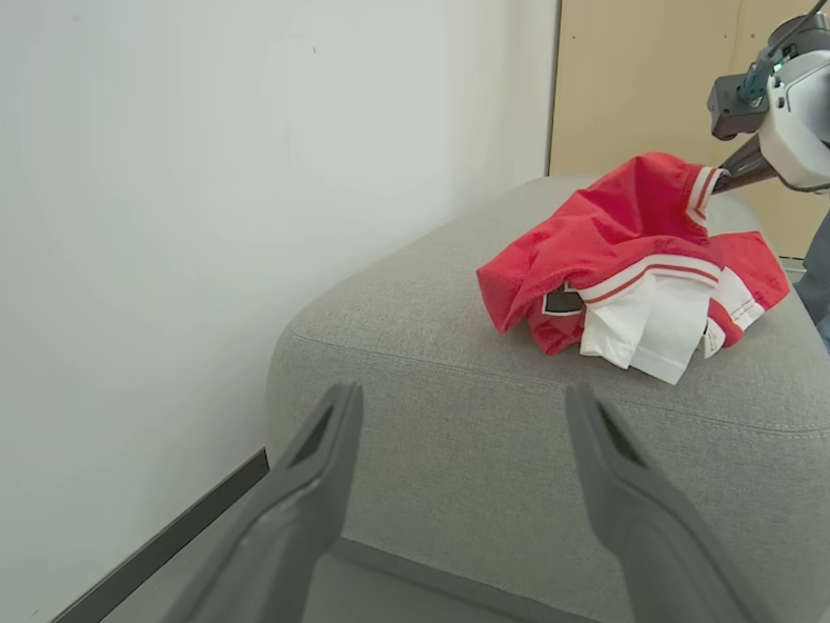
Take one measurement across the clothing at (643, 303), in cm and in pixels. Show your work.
Physical size ≈ 17.8 cm
Opposite edges: (572, 194), (685, 366)
Apparent size = √((685 - 572)² + (366 - 194)²) = 206 px
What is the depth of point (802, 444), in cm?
39.0
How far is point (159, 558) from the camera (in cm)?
67.7
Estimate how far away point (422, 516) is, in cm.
51.1
